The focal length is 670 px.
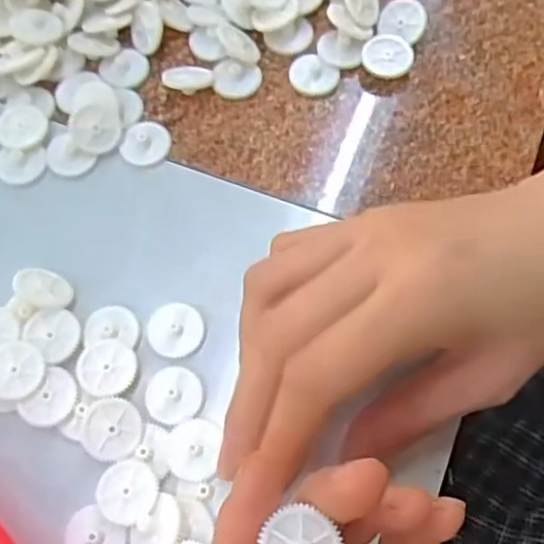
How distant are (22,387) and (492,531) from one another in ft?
0.735

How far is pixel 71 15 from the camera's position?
30.3 cm

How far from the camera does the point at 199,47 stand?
0.307m

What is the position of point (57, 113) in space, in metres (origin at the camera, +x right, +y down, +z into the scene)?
(-0.095, -0.070, 0.297)

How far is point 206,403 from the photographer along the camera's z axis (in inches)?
9.68

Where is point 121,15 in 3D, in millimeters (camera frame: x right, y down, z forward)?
(-68, -116, 302)

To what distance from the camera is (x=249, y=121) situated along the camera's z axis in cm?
29.5

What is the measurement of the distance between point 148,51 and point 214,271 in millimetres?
108

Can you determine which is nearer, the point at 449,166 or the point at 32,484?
the point at 32,484

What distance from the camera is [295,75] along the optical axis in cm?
30.1

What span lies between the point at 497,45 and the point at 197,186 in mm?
151

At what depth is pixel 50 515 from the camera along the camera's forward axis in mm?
234

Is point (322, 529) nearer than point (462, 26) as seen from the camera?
Yes

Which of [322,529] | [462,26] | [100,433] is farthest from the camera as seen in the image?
[462,26]

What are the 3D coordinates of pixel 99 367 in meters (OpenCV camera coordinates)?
(-0.064, 0.035, 0.248)

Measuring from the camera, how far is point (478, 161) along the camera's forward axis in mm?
286

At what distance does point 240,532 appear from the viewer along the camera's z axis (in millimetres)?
174

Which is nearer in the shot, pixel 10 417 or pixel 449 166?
pixel 10 417

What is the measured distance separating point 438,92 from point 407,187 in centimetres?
5.0

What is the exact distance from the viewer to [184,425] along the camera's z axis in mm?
243

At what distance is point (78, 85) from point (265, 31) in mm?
87

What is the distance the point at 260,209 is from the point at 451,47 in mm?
119

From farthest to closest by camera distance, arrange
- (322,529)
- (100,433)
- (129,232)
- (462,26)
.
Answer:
(462,26)
(129,232)
(100,433)
(322,529)
